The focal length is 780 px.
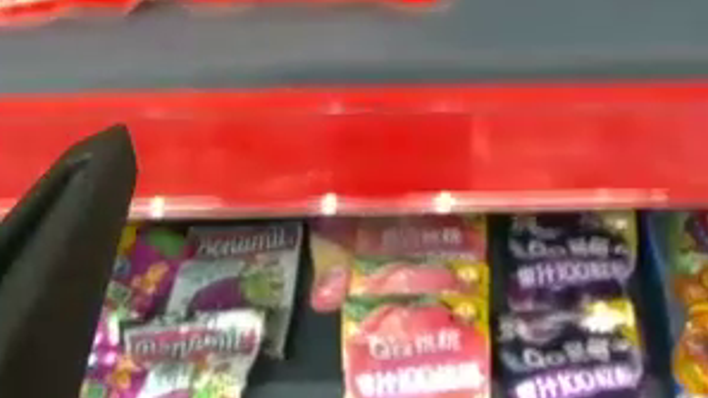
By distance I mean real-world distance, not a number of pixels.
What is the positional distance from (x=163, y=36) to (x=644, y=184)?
0.518 feet

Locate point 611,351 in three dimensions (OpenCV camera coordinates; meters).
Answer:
(0.200, 0.119, 0.602)

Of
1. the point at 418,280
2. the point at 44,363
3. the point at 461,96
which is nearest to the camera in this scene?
the point at 44,363

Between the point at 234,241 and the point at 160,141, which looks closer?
the point at 160,141

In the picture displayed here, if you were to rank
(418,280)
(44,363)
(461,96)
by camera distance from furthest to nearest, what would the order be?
(418,280), (461,96), (44,363)

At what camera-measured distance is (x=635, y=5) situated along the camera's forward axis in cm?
25.0

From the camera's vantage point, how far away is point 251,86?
237 millimetres

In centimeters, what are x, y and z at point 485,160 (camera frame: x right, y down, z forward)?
(4.0, -1.1, 24.0)

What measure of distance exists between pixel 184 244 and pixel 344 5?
46.9 cm

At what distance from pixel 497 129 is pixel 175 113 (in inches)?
3.84

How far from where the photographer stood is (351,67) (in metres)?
0.236

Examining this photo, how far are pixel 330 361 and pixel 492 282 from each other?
0.150 metres

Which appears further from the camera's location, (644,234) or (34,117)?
(644,234)

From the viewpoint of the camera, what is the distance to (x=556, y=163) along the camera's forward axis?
23.9 cm

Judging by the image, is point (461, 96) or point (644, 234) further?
point (644, 234)

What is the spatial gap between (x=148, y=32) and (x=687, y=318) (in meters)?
0.495

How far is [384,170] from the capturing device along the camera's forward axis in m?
0.243

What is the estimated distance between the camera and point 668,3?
0.251 meters

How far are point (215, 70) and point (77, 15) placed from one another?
57 mm

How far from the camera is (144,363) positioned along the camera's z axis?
23.78 inches

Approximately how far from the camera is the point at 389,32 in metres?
0.245

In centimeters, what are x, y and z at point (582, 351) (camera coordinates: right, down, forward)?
(17.8, 11.9, 60.5)

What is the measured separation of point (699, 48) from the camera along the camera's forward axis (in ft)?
0.768
